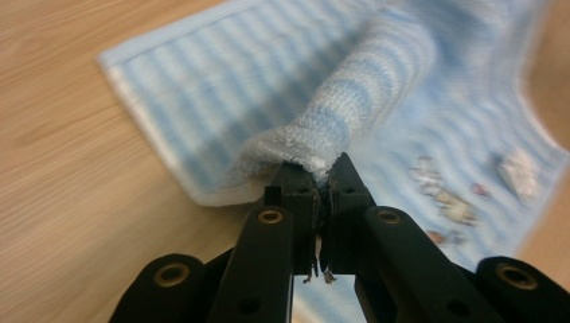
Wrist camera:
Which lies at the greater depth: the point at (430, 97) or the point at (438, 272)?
Of the point at (430, 97) and the point at (438, 272), the more distant from the viewpoint is the point at (430, 97).
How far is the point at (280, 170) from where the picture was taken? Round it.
Along the camera's viewing axis, the point at (280, 170) is 10 centimetres out.
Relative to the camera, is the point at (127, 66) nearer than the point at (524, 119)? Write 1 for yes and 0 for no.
1
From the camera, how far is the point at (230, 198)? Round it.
In camera coordinates, the point at (230, 198) has a depth of 18 centimetres.
